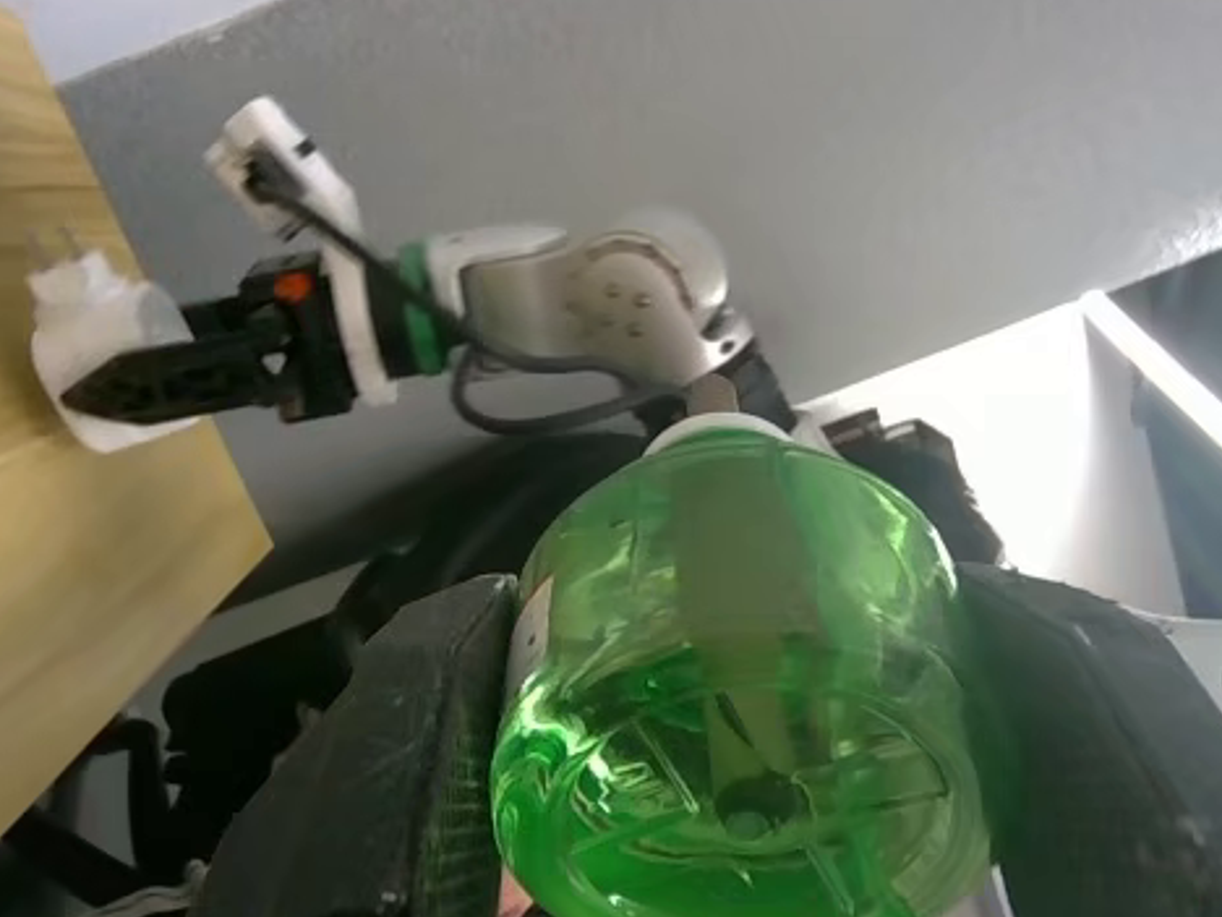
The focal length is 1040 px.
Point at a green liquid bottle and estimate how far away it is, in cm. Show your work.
Location: (729, 691)
Opposite edges: (501, 723), (957, 666)
Apparent size = sqrt((957 - 501)^2 + (723 - 666)^2) = 460 px
Real size ≈ 3.5 cm
Distance = focal length * real size / apparent size = 1040 * 3.5 / 460 = 7.9 cm
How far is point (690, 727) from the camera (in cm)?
7.9
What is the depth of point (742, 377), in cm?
43.6
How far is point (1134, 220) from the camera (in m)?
0.922
